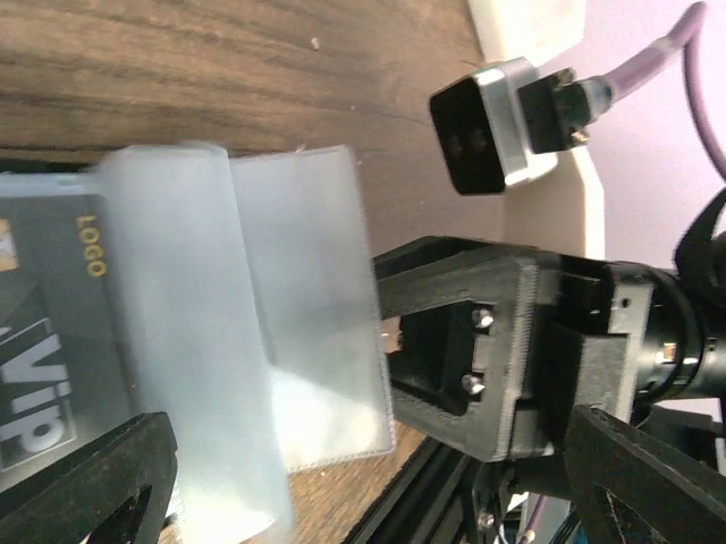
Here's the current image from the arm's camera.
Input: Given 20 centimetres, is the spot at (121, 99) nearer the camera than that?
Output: yes
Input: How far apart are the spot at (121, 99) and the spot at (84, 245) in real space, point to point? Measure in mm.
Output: 47
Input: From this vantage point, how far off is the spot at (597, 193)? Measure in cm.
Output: 15.0
